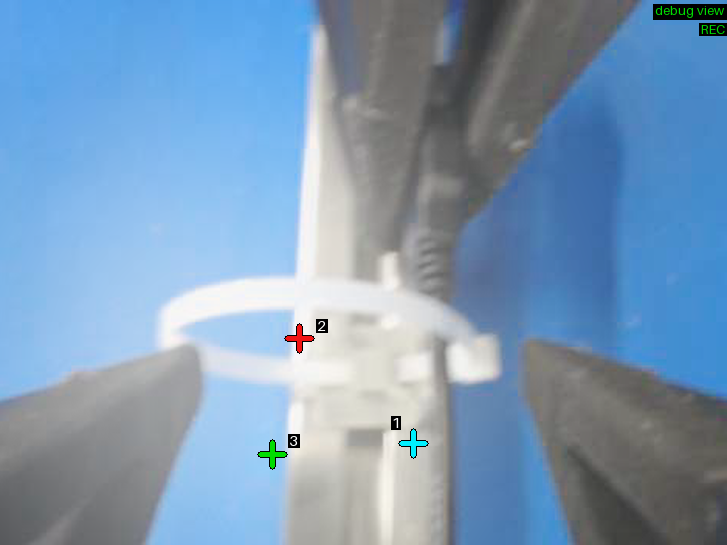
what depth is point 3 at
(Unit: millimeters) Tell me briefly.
Estimated at 218 mm.
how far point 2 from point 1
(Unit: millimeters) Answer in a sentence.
My estimate is 30 mm.
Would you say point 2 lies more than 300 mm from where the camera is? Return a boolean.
false
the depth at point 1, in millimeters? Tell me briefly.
190 mm from the camera.
